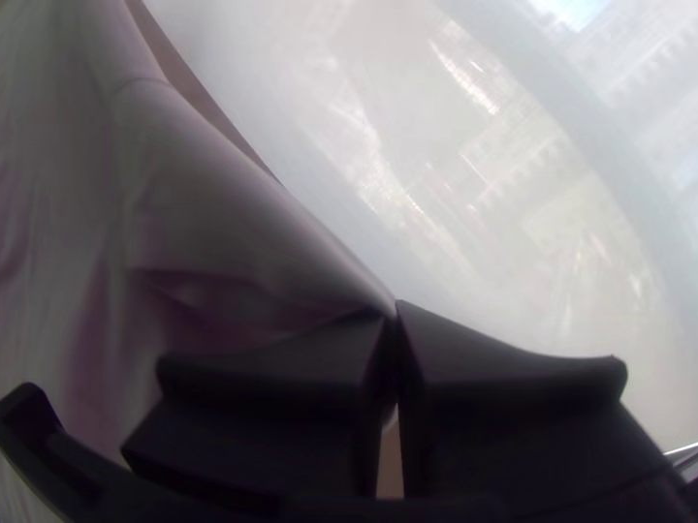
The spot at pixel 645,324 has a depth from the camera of 30.9 cm.
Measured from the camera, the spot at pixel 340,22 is 35.8 cm away.
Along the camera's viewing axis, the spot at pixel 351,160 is 33.4 cm out.
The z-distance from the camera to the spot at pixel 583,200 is 30.3 cm.
